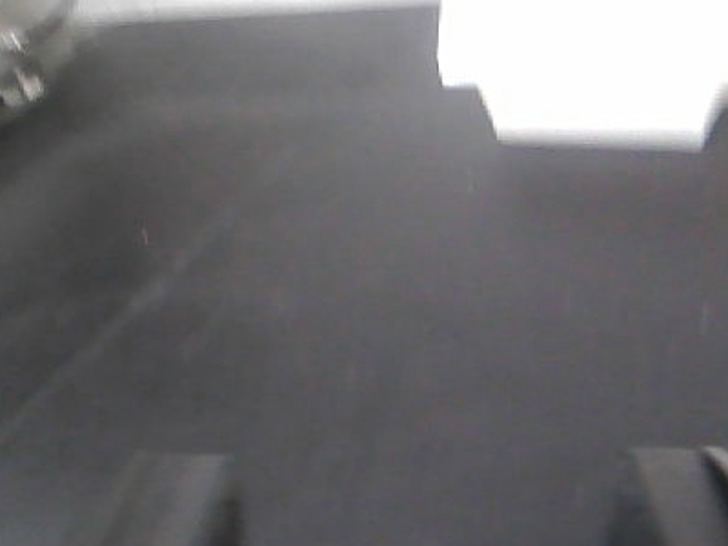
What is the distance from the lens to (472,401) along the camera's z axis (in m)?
0.385

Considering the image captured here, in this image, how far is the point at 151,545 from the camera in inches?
3.63

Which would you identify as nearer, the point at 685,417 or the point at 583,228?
the point at 685,417

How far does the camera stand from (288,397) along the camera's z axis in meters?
0.429

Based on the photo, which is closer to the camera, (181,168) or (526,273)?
(526,273)

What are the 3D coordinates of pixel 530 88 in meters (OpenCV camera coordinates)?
(0.095, -0.106, 0.508)

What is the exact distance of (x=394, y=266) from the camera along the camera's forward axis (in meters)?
0.483

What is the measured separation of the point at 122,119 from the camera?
78.9 centimetres

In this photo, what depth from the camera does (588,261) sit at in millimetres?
431

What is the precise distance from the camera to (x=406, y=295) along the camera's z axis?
45.9 centimetres

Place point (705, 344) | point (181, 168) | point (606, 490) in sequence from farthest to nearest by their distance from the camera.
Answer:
point (181, 168) → point (705, 344) → point (606, 490)

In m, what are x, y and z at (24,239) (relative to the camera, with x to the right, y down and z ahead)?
(-0.242, -0.024, 0.665)

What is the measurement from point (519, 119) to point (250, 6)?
0.456m

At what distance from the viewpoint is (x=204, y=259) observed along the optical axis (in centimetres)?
55.6

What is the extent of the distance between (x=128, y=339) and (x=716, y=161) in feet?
1.095

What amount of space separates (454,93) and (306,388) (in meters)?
0.272

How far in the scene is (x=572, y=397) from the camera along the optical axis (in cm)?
36.7

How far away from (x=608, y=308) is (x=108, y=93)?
595 mm

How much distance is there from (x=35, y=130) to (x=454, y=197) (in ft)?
1.582

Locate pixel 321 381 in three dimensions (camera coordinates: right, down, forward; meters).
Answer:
(-0.020, 0.052, 0.430)

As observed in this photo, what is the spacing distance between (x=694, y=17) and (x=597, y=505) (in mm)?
242

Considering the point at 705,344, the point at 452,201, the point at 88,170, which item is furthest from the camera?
the point at 88,170

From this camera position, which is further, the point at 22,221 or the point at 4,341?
the point at 22,221
